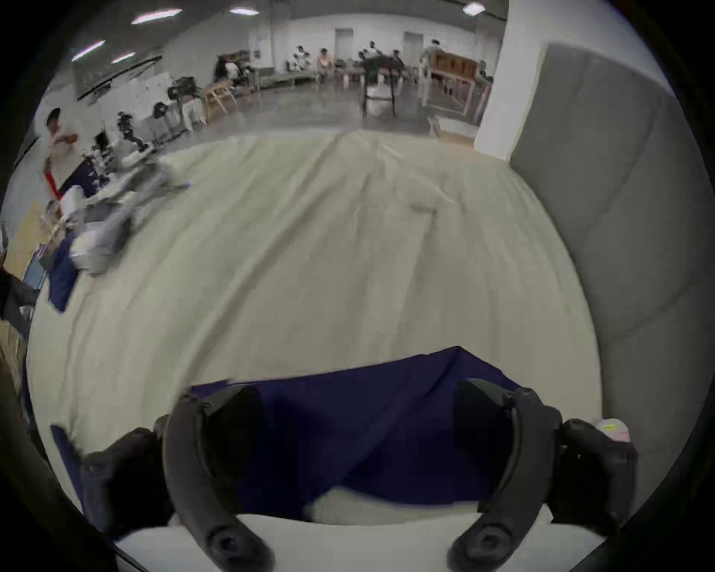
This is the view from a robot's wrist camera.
**need distance the spot at pixel (417,323) to the spot at pixel (188,213)
Measure in cm. Reply in plain English.**
Straight-line distance, the spot at pixel (417,323) to the spot at pixel (188,213): 35.0 centimetres.

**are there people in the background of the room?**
yes, several

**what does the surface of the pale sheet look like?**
it's plain with wrinkles and creases running across it.

**how far is the spot at pixel (294,111) from the spot @ (367,425) in real life
Measure in cm. Use a full sentence.**
From the spot @ (367,425) to the spot at pixel (294,111) it is 333.3 centimetres.

**For this image, determine the depth of the spot at pixel (526,239). Measure in cm. Use a full sentence.**
Seen from the camera, the spot at pixel (526,239) lies at a depth of 23.7 centimetres.

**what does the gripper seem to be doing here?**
handling or folding a dark blue cloth

**The spot @ (367,425) and the spot at pixel (417,323): which one is nearer to the camera? Use a full sentence.**
Of the spot @ (367,425) and the spot at pixel (417,323), the camera is closer to the spot @ (367,425).

